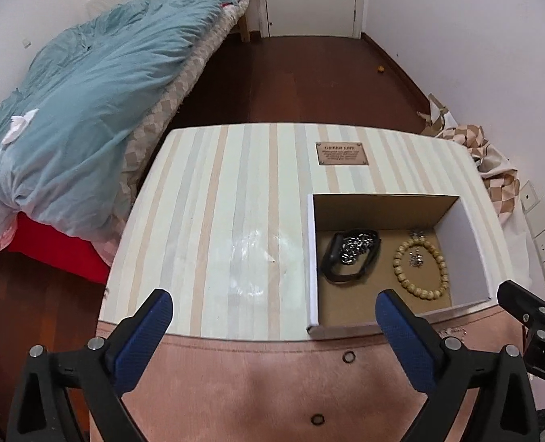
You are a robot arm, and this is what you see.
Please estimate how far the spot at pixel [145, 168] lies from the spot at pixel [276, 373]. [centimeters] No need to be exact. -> around 46cm
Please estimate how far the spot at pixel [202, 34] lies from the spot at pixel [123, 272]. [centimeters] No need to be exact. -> around 81cm
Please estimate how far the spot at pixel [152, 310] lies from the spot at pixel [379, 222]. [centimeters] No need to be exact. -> around 25cm
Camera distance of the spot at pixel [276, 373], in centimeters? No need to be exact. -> around 21cm
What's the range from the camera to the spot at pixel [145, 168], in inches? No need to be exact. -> around 18in
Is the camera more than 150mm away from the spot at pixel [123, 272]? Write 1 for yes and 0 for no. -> 1
